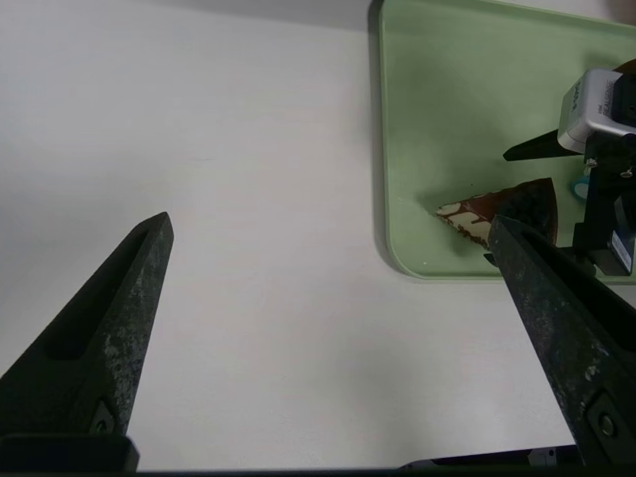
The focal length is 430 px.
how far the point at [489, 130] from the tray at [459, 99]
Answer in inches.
1.6 inches.
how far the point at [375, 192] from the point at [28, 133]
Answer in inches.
10.7 inches.
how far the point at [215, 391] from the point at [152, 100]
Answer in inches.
9.0 inches.
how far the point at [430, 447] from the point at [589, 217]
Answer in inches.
8.2 inches.
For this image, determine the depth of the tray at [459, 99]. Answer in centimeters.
40.2 centimeters.
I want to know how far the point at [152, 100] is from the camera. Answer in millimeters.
332 millimeters.
